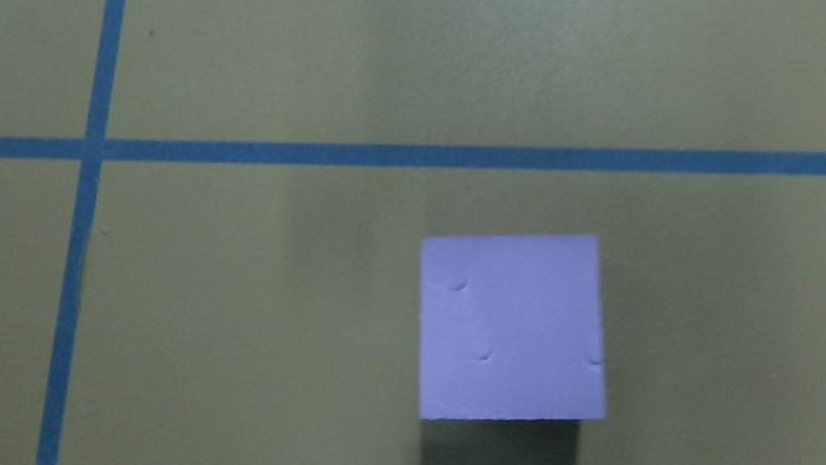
Side to side, the width of the purple block is about 6 cm.
Looking through the camera, the purple block is about 23 cm away.
